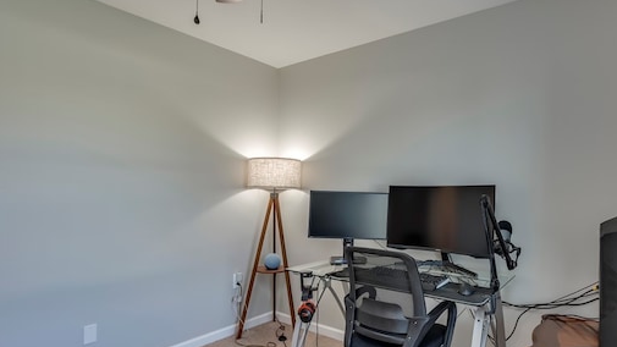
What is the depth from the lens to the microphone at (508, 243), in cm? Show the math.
Opposite edges: (506, 220), (506, 257)
True size parallel to the image plane ≈ 22.1 cm
Apparent size = 257 - 220 = 37 px
Focal length ≈ 370 px
Depth = focal length · true size / apparent size = 370 · 22.1 / 37 = 221.0 cm
